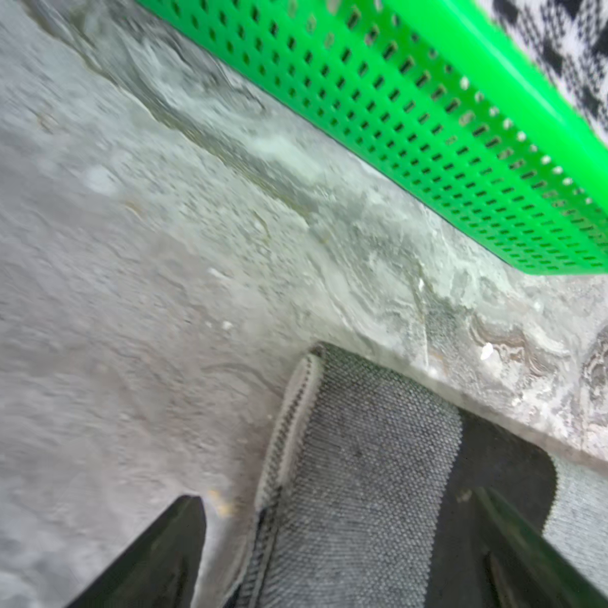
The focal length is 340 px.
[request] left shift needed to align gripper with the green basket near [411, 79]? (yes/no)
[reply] No.
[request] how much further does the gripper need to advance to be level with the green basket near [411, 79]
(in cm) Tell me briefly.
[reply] I'd say 7.6 cm.
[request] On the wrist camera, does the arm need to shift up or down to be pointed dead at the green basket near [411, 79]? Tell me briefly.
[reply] Up, in the camera frame.
